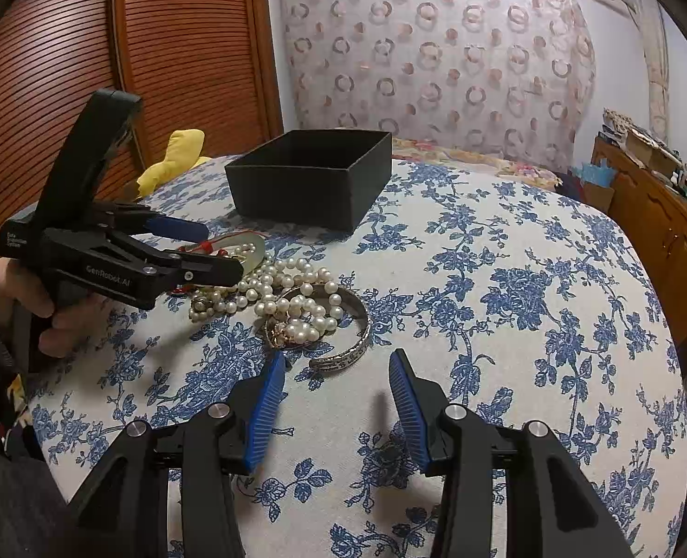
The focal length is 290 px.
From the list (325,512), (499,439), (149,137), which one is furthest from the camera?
(149,137)

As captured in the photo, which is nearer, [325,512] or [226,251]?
[325,512]

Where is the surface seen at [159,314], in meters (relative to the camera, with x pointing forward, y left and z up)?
(0.183, 0.138, -0.026)

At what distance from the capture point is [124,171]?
2.288 feet

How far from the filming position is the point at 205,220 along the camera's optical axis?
0.285m

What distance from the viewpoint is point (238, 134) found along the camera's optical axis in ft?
3.690

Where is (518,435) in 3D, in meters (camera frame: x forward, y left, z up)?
(0.064, -0.052, -0.046)

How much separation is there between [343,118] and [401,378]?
232.2 cm

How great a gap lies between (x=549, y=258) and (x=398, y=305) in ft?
0.489

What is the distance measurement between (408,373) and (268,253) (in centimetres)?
16.1

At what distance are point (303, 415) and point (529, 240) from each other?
234 mm

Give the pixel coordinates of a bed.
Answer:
(501, 269)

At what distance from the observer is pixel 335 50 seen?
5.391 ft

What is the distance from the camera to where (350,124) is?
6.676 feet

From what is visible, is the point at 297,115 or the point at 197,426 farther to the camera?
the point at 297,115

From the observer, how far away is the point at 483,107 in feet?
5.115

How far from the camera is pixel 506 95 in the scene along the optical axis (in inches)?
56.11

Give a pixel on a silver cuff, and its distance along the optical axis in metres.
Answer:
(343, 339), 0.160 metres

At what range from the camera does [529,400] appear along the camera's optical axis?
118 millimetres
